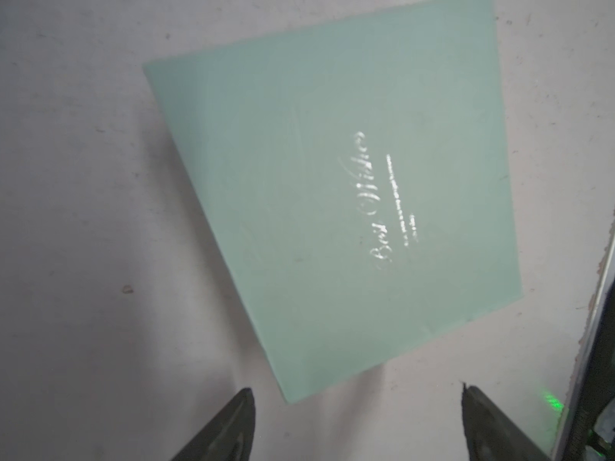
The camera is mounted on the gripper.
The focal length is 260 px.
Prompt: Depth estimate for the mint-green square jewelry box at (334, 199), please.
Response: 7.8 centimetres.

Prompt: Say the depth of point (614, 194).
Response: 13.3 centimetres.

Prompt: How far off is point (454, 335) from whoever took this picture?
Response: 13.7 centimetres.

